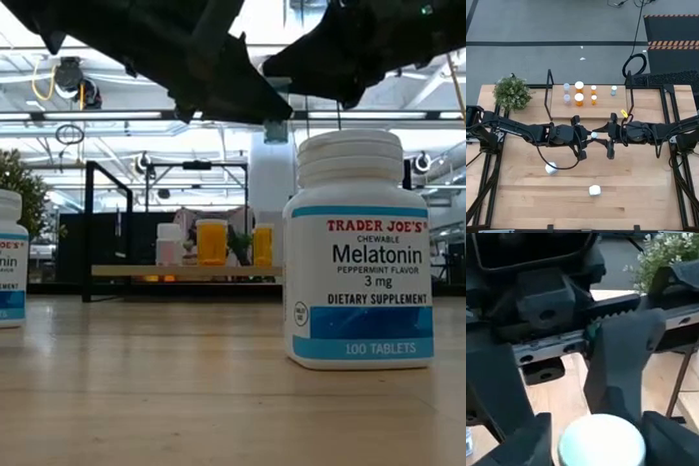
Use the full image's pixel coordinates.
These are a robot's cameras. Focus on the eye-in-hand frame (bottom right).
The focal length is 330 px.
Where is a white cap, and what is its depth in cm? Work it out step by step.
Pixel: (602, 450)
Endpoints: (558, 453), (644, 453)
Span in pixels = 644 - 558 = 86 px
Actual span ~ 2.6 cm
Depth = focal length * actual span / span in pixels = 330 * 2.6 / 86 = 10.0 cm
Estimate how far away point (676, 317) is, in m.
0.16
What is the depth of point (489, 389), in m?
0.12
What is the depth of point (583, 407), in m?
0.43
